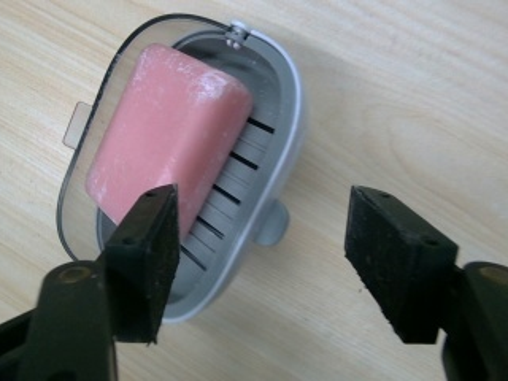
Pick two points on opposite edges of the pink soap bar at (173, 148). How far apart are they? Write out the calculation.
Real size ≈ 5.7 cm
Endpoints: (112, 121), (219, 169)
Size in the image = √((219 - 112)² + (169 - 121)²) = 117 px
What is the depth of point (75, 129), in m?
0.208
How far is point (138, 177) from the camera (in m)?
0.160
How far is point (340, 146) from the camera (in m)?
0.184
